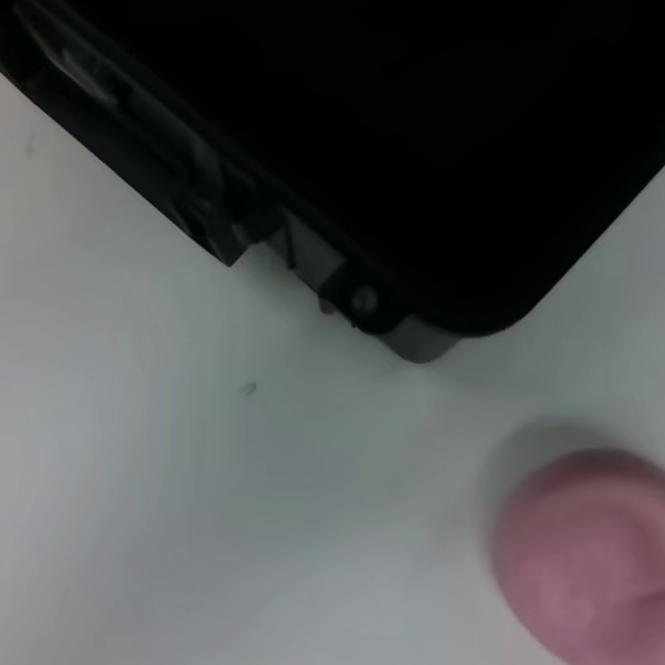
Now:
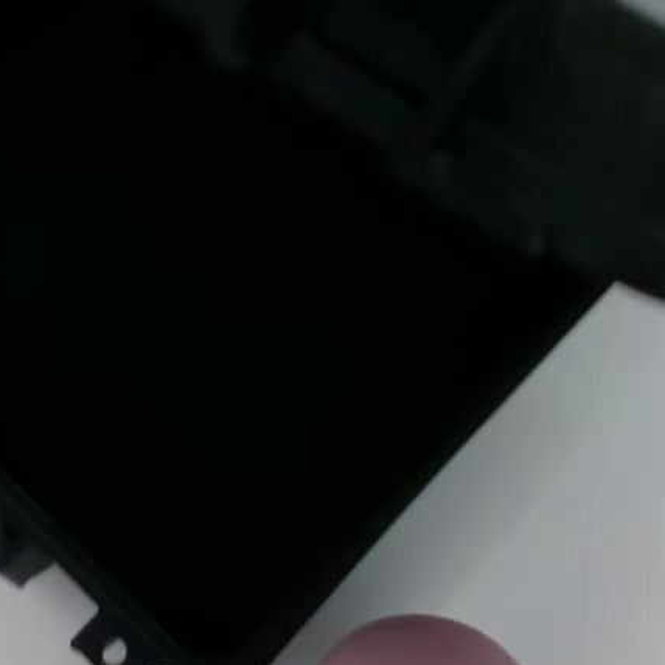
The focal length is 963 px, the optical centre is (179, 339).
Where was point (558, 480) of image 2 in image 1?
out of view
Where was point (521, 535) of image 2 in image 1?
out of view
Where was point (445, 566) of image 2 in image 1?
out of view
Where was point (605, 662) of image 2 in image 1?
out of view
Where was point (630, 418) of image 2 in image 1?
out of view
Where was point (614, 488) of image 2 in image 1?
out of view
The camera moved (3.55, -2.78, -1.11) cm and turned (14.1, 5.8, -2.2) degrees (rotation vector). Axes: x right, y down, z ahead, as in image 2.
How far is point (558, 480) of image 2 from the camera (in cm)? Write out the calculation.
Same point in image 1: out of view, so can't triangulate
Depth ≈ 34.8 cm
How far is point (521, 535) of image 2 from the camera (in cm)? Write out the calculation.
Same point in image 1: out of view, so can't triangulate
Depth ≈ 34.2 cm
